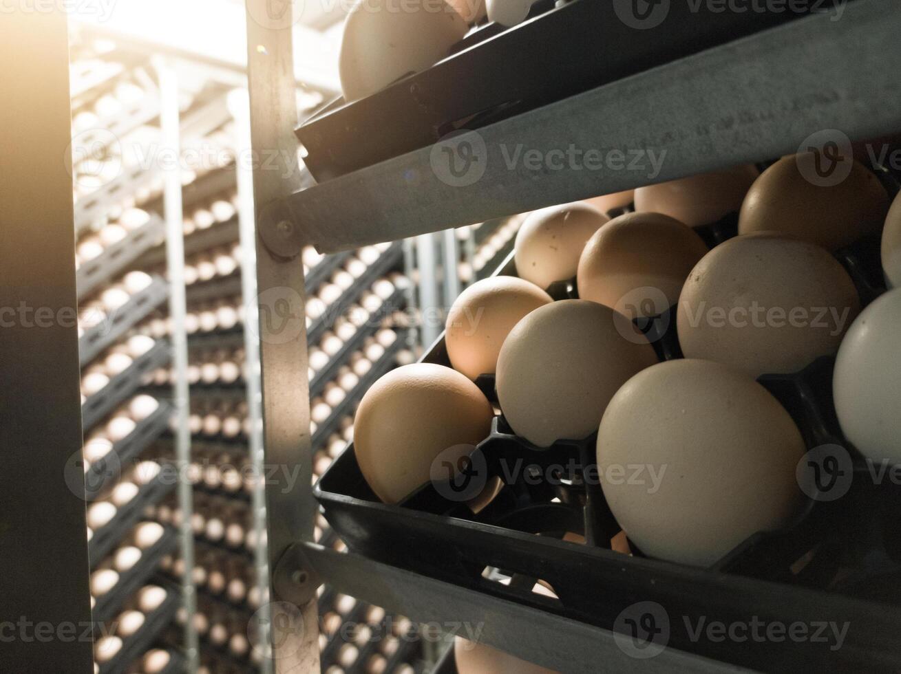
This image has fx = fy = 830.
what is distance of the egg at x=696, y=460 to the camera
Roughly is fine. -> approximately 18 cm
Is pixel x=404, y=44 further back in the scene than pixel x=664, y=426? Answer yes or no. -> yes
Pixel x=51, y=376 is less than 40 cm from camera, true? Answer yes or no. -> yes
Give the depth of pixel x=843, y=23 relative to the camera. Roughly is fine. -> approximately 15 cm
